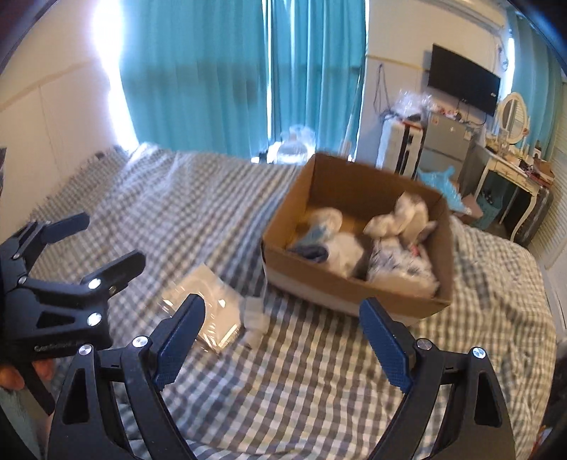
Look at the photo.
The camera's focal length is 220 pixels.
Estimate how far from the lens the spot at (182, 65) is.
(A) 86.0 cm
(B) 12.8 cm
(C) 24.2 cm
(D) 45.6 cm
(A)

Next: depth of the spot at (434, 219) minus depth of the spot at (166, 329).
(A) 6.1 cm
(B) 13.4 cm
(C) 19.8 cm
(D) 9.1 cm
(C)

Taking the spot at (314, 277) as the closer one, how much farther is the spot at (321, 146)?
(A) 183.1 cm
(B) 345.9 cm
(A)

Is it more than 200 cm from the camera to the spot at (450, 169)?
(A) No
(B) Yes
(A)

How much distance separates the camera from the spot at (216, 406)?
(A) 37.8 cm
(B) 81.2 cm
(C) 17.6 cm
(C)

